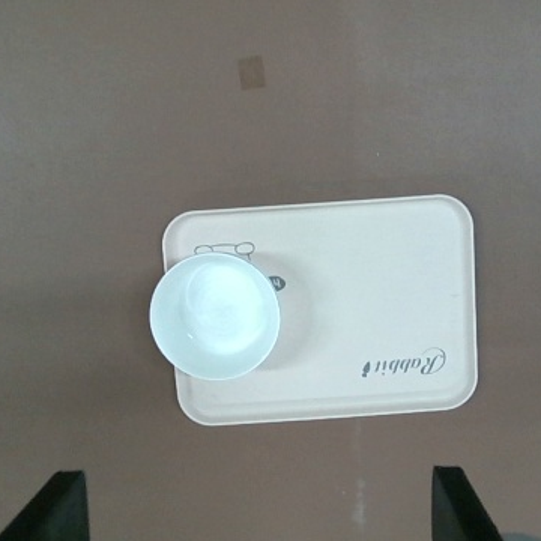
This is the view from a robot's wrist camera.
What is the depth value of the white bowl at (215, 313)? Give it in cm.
57.3 cm
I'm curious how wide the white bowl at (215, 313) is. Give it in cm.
11.8 cm
